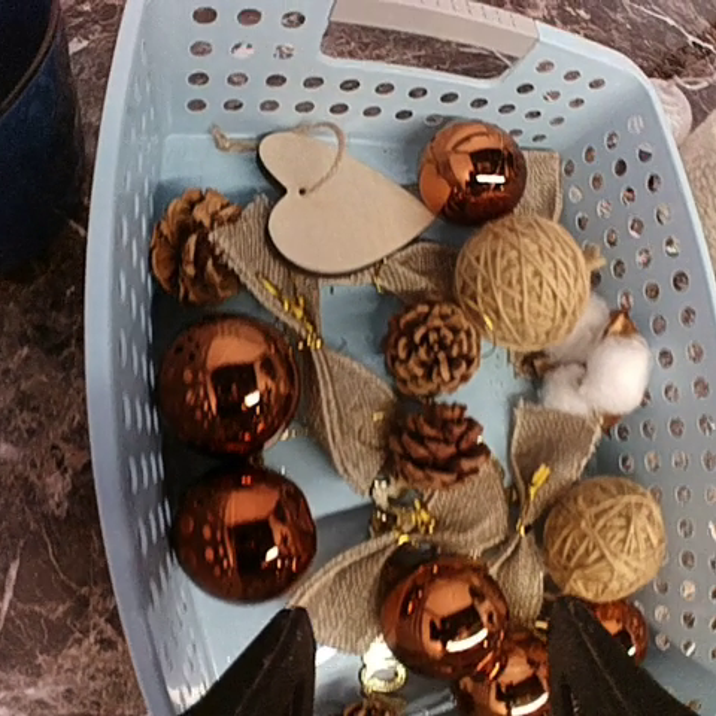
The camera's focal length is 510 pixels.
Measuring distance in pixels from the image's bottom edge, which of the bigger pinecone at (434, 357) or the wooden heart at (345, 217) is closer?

the bigger pinecone

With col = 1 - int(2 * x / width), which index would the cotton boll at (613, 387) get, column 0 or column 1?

column 0

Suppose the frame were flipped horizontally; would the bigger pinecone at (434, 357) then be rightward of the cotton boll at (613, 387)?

yes

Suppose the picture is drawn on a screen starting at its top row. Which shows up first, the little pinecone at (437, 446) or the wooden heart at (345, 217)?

the wooden heart

